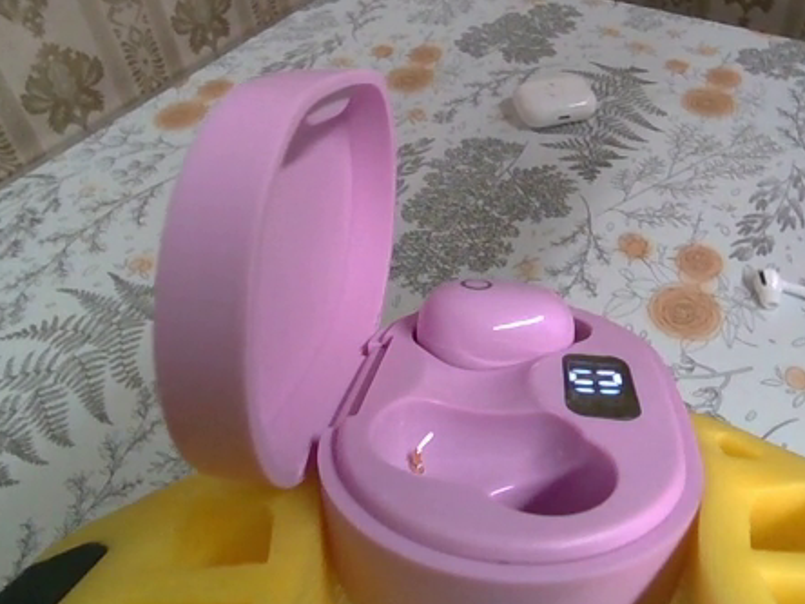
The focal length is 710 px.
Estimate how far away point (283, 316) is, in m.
0.079
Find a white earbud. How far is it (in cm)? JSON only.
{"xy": [775, 287], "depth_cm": 38.7}
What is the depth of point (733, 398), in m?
0.346
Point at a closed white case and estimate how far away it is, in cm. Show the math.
Pixel: (553, 97)
Edge pixels: (512, 99), (595, 99)
Span in pixels = 595 − 512 = 83 px
Actual span ≈ 6.2 cm
Depth = focal length × actual span / span in pixels = 710 × 6.2 / 83 = 53.0 cm
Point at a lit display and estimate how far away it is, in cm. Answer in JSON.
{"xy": [599, 387], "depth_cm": 8.2}
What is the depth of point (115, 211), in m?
0.464
